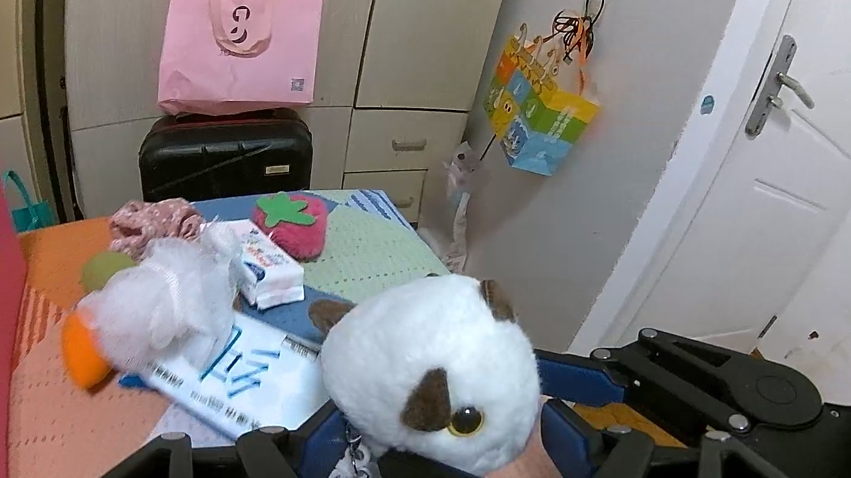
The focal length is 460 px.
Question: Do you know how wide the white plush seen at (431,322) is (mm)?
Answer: The white plush seen at (431,322) measures 62 millimetres across.

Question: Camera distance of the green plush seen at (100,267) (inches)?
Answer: The camera sees the green plush seen at (100,267) at a depth of 8.9 inches.

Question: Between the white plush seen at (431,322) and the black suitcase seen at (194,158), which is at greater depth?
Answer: When the white plush seen at (431,322) and the black suitcase seen at (194,158) are compared by camera distance, the farther is the black suitcase.

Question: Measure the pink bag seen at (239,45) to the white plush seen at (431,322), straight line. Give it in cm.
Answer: Between the pink bag seen at (239,45) and the white plush seen at (431,322), the distance is 84.3 centimetres.

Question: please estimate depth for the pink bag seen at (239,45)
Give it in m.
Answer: The distance between the lens and the pink bag seen at (239,45) is 0.706 metres.

